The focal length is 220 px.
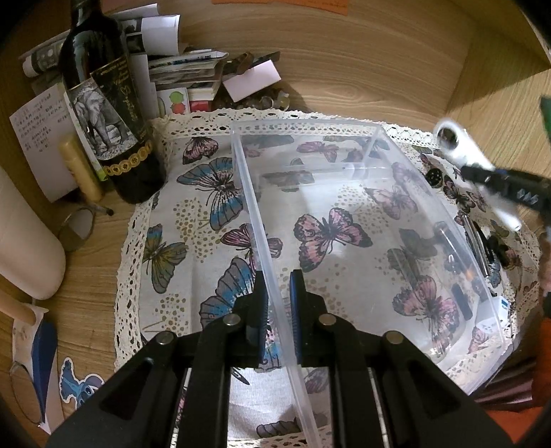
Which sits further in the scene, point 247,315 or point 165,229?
point 165,229

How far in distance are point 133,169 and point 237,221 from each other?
126 millimetres

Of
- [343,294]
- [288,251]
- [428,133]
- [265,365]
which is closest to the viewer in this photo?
[265,365]

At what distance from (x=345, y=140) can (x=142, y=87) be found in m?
0.23

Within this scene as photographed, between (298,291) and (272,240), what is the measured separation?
0.10 meters

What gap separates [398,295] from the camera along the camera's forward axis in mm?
174

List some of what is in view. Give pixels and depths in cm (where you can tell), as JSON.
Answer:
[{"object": "white cylinder", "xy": [19, 234]}, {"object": "clear plastic box", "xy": [350, 191]}, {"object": "butterfly-print cloth", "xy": [194, 213], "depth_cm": 21.0}, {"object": "dark wine bottle", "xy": [112, 109], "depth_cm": 13.2}, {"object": "small tube", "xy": [79, 169]}]

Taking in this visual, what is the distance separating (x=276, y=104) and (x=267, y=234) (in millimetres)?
189

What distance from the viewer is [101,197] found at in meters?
0.22

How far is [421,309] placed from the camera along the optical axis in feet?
0.54

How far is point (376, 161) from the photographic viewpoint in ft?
0.71

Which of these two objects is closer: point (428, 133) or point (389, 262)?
point (389, 262)

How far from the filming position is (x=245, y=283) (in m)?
0.17

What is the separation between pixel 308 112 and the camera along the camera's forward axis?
0.36 m

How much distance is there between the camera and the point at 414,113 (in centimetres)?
37.7

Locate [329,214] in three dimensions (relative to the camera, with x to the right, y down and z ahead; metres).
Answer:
(0.056, -0.010, 0.221)

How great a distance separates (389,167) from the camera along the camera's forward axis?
7.82 inches

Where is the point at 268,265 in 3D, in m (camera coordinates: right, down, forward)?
(-0.004, 0.021, 0.108)
